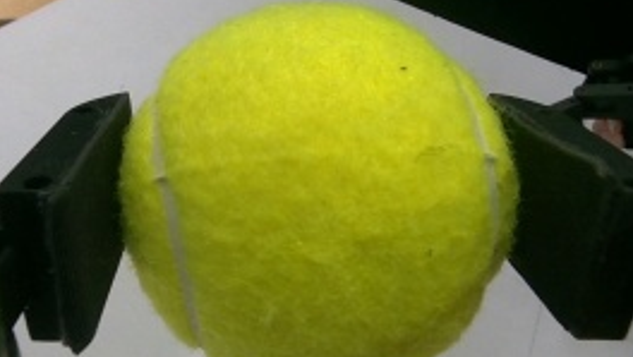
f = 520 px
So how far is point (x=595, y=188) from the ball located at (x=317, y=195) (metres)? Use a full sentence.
A string stretched from point (x=595, y=188) to the ball located at (x=317, y=195) would measure 0.043 m.
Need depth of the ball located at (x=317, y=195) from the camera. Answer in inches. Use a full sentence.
The camera sees the ball located at (x=317, y=195) at a depth of 3.0 in.
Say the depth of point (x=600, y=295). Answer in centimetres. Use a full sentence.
Looking through the camera, point (x=600, y=295) is about 8.6 cm away.
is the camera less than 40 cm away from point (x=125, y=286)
yes
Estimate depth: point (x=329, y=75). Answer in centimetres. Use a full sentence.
Along the camera's viewing axis, point (x=329, y=75) is 7.8 cm out.
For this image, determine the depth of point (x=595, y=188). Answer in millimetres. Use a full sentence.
The range from the camera to point (x=595, y=188) is 83 mm.
